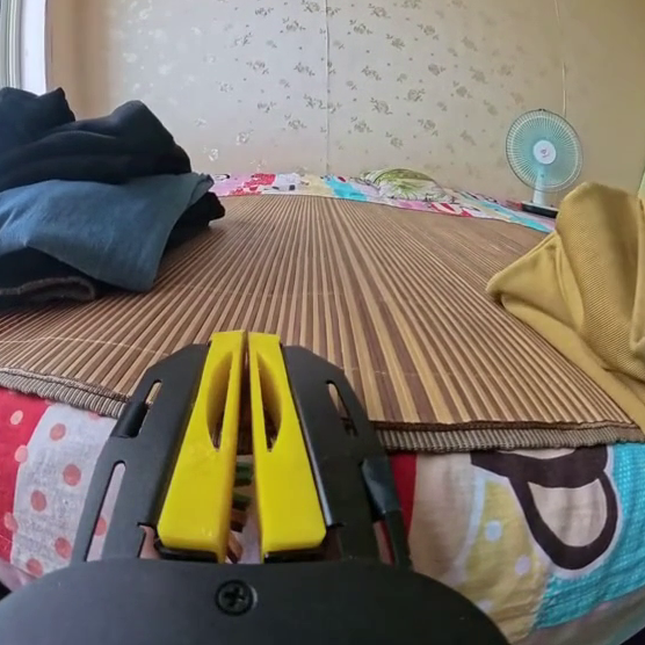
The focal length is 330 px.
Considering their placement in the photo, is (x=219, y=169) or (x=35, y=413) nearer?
(x=35, y=413)

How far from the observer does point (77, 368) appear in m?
0.157

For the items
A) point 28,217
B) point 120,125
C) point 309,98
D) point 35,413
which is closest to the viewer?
point 35,413

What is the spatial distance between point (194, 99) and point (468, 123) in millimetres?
1526

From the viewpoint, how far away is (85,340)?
18.6 centimetres

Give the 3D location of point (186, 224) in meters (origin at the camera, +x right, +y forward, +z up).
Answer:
(-0.210, 0.475, 0.159)

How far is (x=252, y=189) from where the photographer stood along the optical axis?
1139 mm

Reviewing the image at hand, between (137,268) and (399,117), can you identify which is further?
(399,117)

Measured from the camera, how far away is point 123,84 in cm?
142.4

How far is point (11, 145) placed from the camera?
0.784 feet

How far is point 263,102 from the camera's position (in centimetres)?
155.2

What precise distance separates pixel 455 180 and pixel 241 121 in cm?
122.9

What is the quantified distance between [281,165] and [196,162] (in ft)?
1.621

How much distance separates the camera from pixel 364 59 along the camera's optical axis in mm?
1446

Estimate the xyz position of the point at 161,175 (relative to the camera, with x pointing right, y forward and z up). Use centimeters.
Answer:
(-21.0, 38.6, 20.6)

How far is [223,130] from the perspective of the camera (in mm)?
1613

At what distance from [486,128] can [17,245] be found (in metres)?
2.117

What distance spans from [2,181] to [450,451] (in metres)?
0.478

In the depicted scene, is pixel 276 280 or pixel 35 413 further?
pixel 276 280

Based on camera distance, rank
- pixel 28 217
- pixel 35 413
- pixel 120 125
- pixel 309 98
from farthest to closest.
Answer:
1. pixel 309 98
2. pixel 120 125
3. pixel 28 217
4. pixel 35 413

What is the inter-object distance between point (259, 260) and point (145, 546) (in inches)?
13.63

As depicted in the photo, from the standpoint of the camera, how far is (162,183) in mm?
361

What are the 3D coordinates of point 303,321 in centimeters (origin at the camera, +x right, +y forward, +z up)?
(-1.4, 24.1, 0.1)
